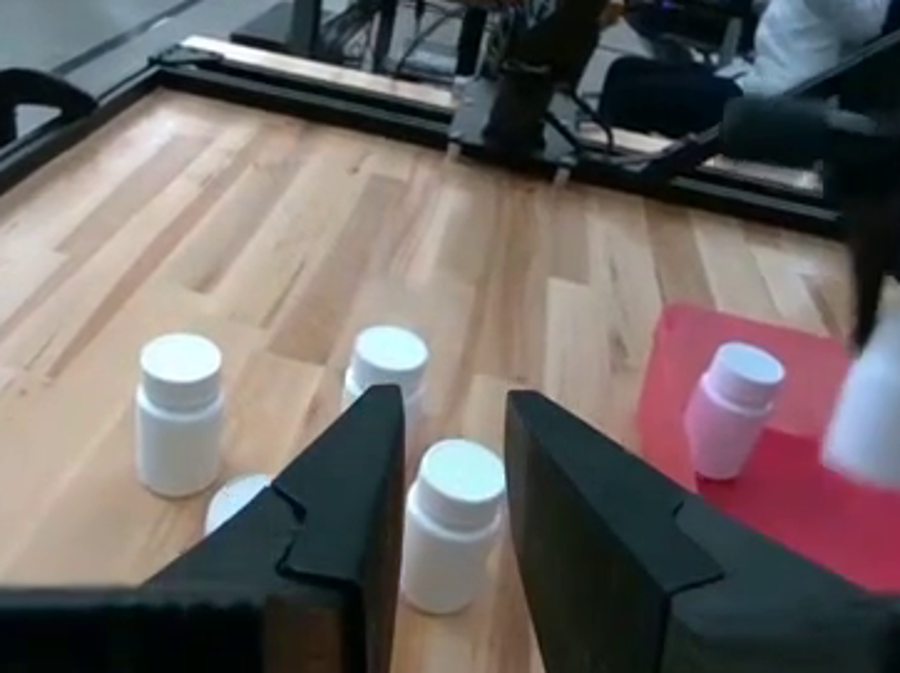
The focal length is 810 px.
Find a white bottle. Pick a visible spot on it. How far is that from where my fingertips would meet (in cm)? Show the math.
Where the fingertips would meet: at (466, 432), depth ~ 11.0 cm
White bottle: at (461, 487), depth ~ 32.0 cm
Forward = object depth - fingertip depth = 32.0 - 11.0 = 21.0 cm
Right of the fingertips ~ 1.8 cm
Down from the fingertips ~ 5.9 cm
Total distance = sqrt(forward**2 + right**2 + down**2) = sqrt(21.0**2 + 1.8**2 + 5.9**2) = 21.9 cm
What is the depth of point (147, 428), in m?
0.364
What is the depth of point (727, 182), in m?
0.807
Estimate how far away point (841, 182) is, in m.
0.316
